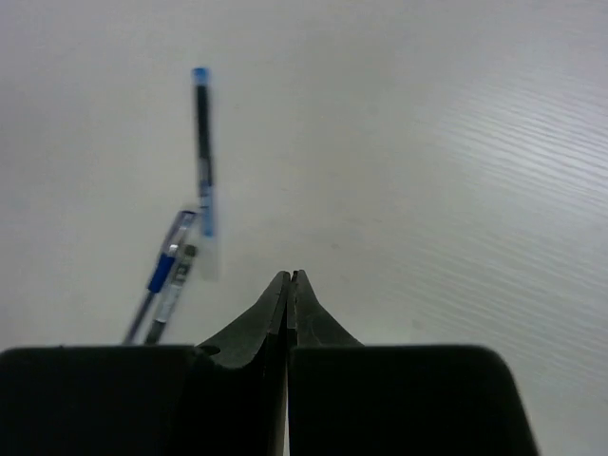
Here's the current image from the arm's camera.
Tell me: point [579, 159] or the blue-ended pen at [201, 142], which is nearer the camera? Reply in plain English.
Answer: It's point [579, 159].
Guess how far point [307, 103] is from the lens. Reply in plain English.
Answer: That's 234 mm.
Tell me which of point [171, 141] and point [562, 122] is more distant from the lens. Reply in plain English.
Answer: My answer is point [171, 141].
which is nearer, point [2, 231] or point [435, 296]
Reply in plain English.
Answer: Point [435, 296] is the nearer one.
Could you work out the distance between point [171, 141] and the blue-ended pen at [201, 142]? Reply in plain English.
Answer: My estimate is 25 mm.
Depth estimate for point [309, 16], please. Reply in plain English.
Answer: Maybe 231 mm.
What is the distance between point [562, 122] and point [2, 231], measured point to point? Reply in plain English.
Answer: The distance is about 412 mm.
